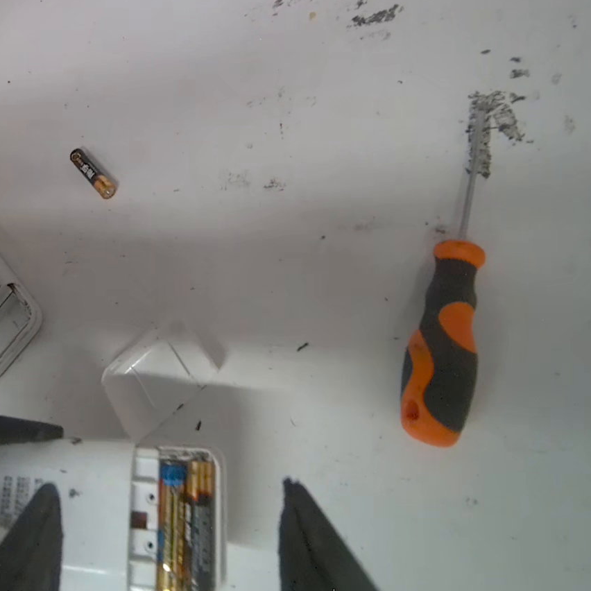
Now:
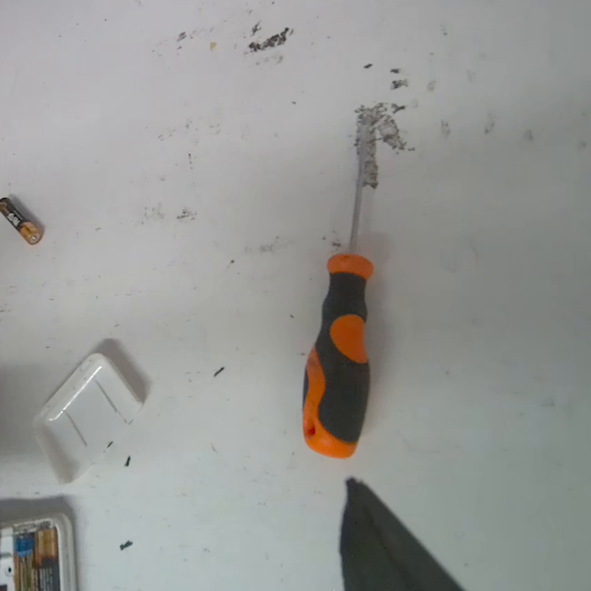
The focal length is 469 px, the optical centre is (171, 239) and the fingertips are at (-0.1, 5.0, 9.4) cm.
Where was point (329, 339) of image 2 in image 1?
[437, 325]
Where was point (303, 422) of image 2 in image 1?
[402, 406]
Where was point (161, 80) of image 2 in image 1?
[253, 45]
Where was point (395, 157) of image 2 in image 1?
[511, 147]
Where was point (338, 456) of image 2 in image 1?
[438, 444]
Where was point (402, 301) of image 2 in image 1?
[510, 294]
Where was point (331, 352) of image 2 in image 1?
[440, 339]
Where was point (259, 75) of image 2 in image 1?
[363, 51]
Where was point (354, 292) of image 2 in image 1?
[464, 280]
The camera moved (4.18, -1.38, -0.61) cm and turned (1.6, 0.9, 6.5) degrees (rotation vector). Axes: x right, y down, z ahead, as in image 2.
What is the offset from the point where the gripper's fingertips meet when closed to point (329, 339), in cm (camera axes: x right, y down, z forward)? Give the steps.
In image 1: (437, 325)
Lens distortion: small
Corrected for the turn = (437, 325) rotated by (-1.6, -0.9, -6.5) degrees = (437, 308)
Disparity in x = 437 - 329 = 108 px
Pixels from centre = 437 - 171 = 266 px
Depth = (focal length * move right - pixels from centre * move ahead) / disparity = (469 * 4.18 - 266 * (-0.61)) / 108 = (1960.42 - (-162.26)) / 108 = 2122.68 / 108 = 19.7 cm
Right of the camera ~ 6.6 cm
Down from the camera ~ 3.9 cm
From the fingertips = (right, down, depth) - fingertips = (6.6, 3.9, 19.7) - (-0.1, 5.0, 9.4) = (6.7, -1.1, 10.3) cm
If I closed now, would that point be between the fingertips? no
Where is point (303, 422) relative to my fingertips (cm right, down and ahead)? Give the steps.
In image 1: (402, 406)
Lens distortion: small
Corrected for the turn = (402, 406) rotated by (-1.6, -0.9, -6.5) degrees = (413, 392)
Disparity in x = 413 - 303 = 110 px
Pixels from centre = 413 - 171 = 242 px
Depth = (focal length * move right - pixels from centre * move ahead) / disparity = (469 * 4.18 - 242 * (-0.61)) / 110 = (1960.42 - (-147.62)) / 110 = 2108.04 / 110 = 19.2 cm
Right of the camera ~ 5.4 cm
Down from the camera ~ 7.0 cm
From the fingertips = (right, down, depth) - fingertips = (5.4, 7.0, 19.2) - (-0.1, 5.0, 9.4) = (5.5, 2.0, 9.8) cm
If I closed now, would that point be between the fingertips? no
